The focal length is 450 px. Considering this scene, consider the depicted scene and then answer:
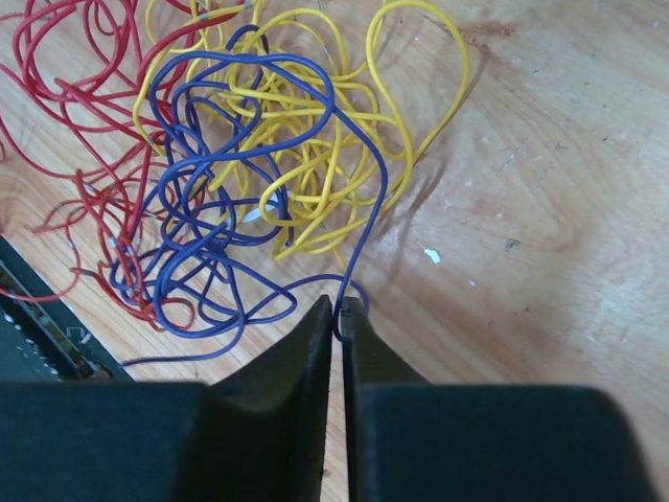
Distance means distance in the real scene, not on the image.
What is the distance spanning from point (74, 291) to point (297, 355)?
189 millimetres

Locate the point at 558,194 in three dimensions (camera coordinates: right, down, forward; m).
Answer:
(0.067, -0.017, 0.130)

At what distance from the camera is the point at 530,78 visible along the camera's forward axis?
5.15 inches

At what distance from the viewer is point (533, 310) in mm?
137

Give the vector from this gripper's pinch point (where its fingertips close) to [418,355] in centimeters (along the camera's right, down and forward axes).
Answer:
(2.8, 1.8, 0.6)

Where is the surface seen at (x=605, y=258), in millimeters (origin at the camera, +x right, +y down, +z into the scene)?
(79, 2, 126)

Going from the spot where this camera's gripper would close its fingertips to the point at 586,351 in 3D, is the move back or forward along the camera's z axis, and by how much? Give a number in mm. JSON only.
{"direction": "back", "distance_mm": 18}

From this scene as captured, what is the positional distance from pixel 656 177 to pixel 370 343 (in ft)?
0.30

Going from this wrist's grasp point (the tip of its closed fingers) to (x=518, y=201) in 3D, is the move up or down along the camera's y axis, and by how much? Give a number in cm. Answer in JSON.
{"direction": "up", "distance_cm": 3.4}

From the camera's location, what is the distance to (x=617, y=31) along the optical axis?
12.0 cm

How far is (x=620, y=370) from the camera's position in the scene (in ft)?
0.42

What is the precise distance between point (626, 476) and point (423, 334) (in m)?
0.13

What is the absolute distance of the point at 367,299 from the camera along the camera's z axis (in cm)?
16.1

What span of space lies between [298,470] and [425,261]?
0.326ft

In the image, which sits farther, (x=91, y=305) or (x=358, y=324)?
(x=91, y=305)

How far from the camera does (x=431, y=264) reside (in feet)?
0.49

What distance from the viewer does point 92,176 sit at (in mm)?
221

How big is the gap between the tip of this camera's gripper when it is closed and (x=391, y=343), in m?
0.03

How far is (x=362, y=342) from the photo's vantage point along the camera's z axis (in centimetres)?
10.0

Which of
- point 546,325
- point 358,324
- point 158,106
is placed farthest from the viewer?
point 158,106

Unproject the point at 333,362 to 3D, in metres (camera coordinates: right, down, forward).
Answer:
(0.000, 0.026, 0.107)

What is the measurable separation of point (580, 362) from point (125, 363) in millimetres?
199

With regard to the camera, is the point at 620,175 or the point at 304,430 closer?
the point at 304,430

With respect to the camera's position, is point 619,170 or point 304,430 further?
point 619,170

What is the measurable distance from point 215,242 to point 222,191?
1.9 centimetres

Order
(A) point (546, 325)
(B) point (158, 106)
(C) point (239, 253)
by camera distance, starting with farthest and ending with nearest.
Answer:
1. (C) point (239, 253)
2. (B) point (158, 106)
3. (A) point (546, 325)

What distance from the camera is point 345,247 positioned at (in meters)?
0.16
